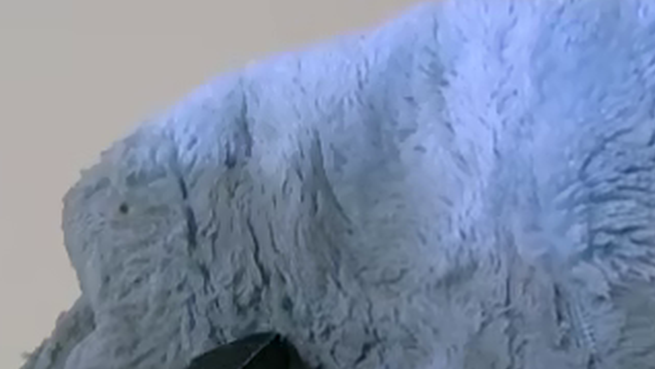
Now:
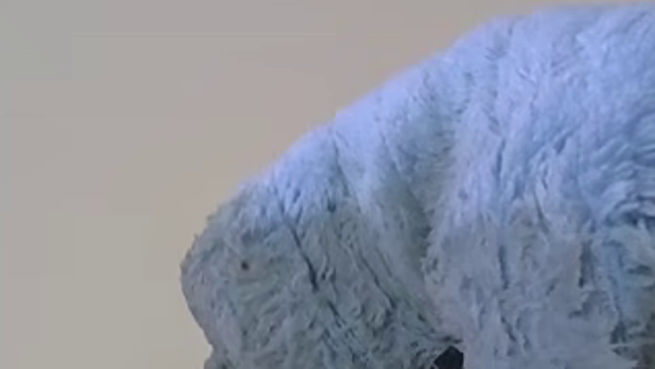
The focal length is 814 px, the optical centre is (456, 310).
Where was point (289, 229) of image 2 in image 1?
moved
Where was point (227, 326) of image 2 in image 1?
moved
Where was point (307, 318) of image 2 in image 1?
moved
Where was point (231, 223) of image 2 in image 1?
moved
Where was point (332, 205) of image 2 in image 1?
moved
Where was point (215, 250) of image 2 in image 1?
moved
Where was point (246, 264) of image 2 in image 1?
moved
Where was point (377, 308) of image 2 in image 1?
moved
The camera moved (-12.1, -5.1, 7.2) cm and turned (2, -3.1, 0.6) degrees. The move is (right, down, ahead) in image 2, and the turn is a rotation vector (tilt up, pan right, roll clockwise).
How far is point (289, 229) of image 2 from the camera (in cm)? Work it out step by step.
Match in image 1: it moved, so can't triangulate
Depth ≈ 11.6 cm
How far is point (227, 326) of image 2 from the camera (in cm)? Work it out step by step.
Match in image 1: it moved, so can't triangulate
Depth ≈ 11.8 cm
